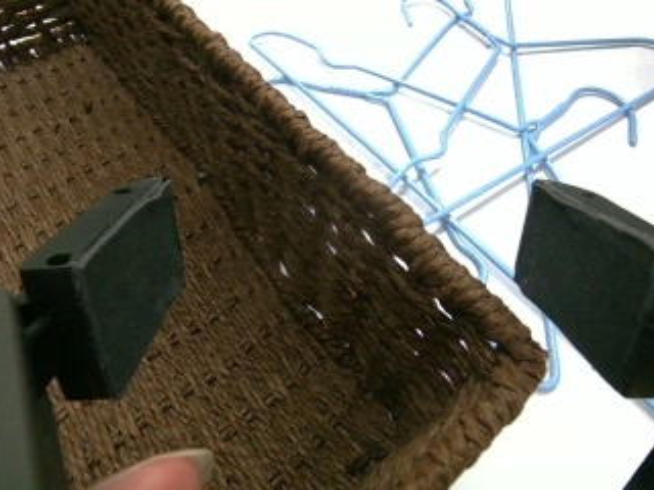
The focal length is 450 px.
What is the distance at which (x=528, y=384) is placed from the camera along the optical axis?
0.10 metres

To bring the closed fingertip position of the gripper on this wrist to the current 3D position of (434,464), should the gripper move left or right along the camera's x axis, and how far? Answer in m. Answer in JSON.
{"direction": "right", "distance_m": 0.017}

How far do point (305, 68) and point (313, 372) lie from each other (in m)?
0.24

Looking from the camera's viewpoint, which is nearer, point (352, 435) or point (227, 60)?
point (227, 60)

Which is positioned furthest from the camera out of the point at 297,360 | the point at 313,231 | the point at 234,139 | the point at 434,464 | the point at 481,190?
the point at 481,190

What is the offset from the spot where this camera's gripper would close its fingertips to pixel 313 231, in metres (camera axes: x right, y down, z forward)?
(-0.009, 0.000, 0.058)

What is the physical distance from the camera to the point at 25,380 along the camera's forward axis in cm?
5.7

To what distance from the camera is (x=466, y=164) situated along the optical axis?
0.975 ft

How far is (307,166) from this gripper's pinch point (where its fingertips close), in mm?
42

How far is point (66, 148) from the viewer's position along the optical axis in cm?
27.7

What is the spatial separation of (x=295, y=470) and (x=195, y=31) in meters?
0.18

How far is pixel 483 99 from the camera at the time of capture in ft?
1.10

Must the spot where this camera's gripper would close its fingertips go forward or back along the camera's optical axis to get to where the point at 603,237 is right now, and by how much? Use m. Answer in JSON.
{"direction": "back", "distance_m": 0.032}

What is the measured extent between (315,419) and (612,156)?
27.5 cm

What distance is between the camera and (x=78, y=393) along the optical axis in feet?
0.25

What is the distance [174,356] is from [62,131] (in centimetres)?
17.6

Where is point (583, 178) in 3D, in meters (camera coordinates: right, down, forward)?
(0.173, -0.045, 0.299)

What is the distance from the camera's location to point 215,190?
261 mm

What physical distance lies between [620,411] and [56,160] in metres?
0.34

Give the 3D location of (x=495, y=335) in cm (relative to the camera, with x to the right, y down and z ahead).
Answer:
(3.9, 2.1, 10.3)

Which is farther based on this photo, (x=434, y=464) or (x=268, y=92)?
(x=268, y=92)

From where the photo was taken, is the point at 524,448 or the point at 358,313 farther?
the point at 524,448

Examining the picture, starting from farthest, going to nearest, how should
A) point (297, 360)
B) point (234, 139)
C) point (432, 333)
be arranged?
point (297, 360) > point (234, 139) > point (432, 333)

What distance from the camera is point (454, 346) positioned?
123 millimetres

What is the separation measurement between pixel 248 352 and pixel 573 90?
0.32 meters

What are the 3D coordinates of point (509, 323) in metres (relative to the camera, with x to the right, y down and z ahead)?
(0.042, 0.018, 0.102)

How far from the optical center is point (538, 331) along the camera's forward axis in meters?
0.23
